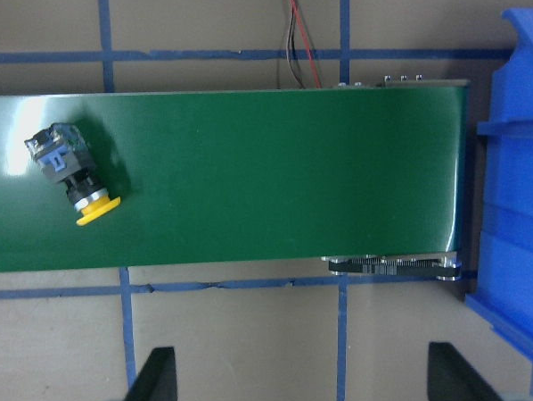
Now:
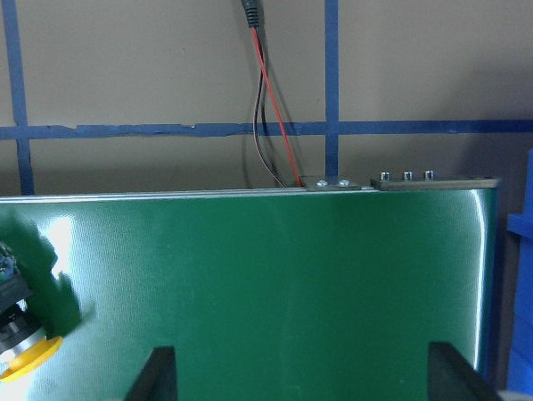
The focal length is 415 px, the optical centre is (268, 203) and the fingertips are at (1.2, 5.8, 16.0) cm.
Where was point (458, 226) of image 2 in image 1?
[440, 115]
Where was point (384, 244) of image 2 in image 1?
[385, 128]
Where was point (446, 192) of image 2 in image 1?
[431, 89]
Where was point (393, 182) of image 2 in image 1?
[393, 81]
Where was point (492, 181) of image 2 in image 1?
[464, 81]
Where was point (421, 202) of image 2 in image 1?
[412, 97]
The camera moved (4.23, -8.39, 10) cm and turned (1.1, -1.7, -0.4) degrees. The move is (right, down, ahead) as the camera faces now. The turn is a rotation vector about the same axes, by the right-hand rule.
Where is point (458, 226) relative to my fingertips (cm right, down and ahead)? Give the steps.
Match in image 1: (440, 115)
Lens distortion: small
Without the rotation = (440, 115) rotated by (-1.1, 1.7, 0.4) degrees = (455, 123)
Disparity in y = 123 - 226 = -103 px
Pixels from centre = 123 - 203 = -80 px
Depth = (focal length * move down - pixels from centre * move ahead) / disparity = (415 * (-8.39) - (-80) * 10) / (-103) = (-3481.85 - (-800)) / (-103) = -2681.85 / (-103) = 26.0 cm
Right of the camera = (x - centre x) * depth / focal length = (458 - 268) * 26.0 / 415 = 11.9 cm
Down from the camera = (y - centre y) * depth / focal length = (226 - 203) * 26.0 / 415 = 1.4 cm
Offset = (right, down, depth) - fingertips = (11.9, 1.4, 26.0) - (1.2, 5.8, 16.0) = (10.7, -4.4, 10.0) cm
Would closing now pinch that exact spot? no
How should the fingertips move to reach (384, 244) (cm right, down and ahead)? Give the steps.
Match in image 1: (385, 128)
Lens distortion: small
Without the rotation = (385, 128) rotated by (-1.1, 1.7, 0.4) degrees = (398, 136)
Disparity in y = 136 - 244 = -108 px
Pixels from centre = 136 - 203 = -67 px
Depth = (focal length * move down - pixels from centre * move ahead) / disparity = (415 * (-8.39) - (-67) * 10) / (-108) = (-3481.85 - (-670)) / (-108) = -2811.85 / (-108) = 26.0 cm
Right of the camera = (x - centre x) * depth / focal length = (384 - 268) * 26.0 / 415 = 7.3 cm
Down from the camera = (y - centre y) * depth / focal length = (244 - 203) * 26.0 / 415 = 2.6 cm
Offset = (right, down, depth) - fingertips = (7.3, 2.6, 26.0) - (1.2, 5.8, 16.0) = (6.1, -3.2, 10.0) cm
Would closing now pinch that exact spot? no
